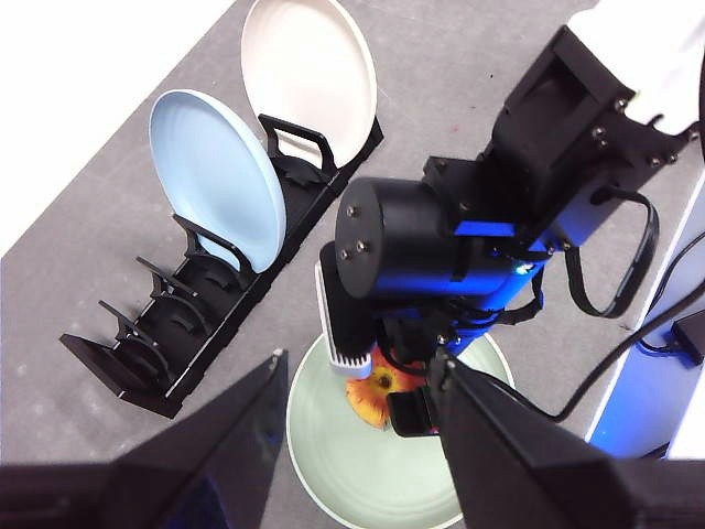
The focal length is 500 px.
Along the viewing direction, how far away is the surface at (628, 461)? Answer in millimeters. Answer in JSON. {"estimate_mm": 58}
Along the viewing direction, how far away is the blue plate @ (215, 177)? Answer in millimeters. Answer in JSON. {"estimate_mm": 552}
Along the viewing direction, how far away is the surface at (184, 369)? Answer in millimeters. Answer in JSON. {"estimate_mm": 519}
Along the viewing direction, how far away is the surface at (169, 446)? Answer in millimeters. Answer in JSON. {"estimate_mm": 83}
